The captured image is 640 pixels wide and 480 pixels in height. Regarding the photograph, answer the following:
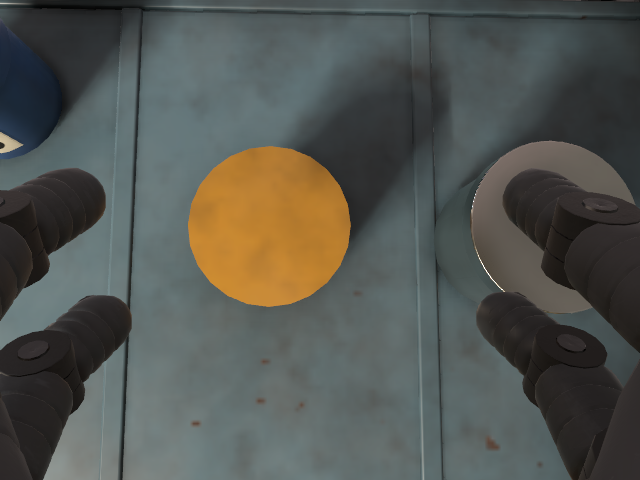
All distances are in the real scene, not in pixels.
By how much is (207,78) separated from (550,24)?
7.89 inches

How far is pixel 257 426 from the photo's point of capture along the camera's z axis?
0.262 m

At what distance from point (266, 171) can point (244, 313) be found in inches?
3.48

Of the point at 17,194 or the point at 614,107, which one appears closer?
the point at 17,194

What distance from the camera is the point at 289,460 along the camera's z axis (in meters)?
0.260

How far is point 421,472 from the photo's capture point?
26.1 cm

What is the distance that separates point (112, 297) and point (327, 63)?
0.198m

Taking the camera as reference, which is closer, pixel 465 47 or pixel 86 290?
pixel 86 290

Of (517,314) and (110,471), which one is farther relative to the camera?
(110,471)

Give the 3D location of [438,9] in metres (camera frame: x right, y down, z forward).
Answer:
(0.068, -0.133, 0.291)

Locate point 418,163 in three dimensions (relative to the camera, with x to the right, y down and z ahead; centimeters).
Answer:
(5.4, -4.2, 28.0)

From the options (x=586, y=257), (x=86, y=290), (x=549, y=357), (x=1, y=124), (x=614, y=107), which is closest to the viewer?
(x=586, y=257)

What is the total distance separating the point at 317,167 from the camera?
0.216m

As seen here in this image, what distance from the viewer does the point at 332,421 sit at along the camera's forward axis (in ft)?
0.864

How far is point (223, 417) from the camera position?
262 mm

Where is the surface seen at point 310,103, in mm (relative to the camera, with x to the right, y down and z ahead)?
(-5, -77, 284)

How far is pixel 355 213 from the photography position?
0.909 feet

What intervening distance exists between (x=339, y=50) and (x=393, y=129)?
2.17 inches

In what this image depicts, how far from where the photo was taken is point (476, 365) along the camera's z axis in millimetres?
269

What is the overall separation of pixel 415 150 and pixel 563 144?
0.082 metres

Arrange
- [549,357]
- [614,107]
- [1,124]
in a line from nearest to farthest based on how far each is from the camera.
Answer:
[549,357] < [1,124] < [614,107]

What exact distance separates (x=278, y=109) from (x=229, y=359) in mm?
139

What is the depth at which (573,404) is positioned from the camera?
0.107 m
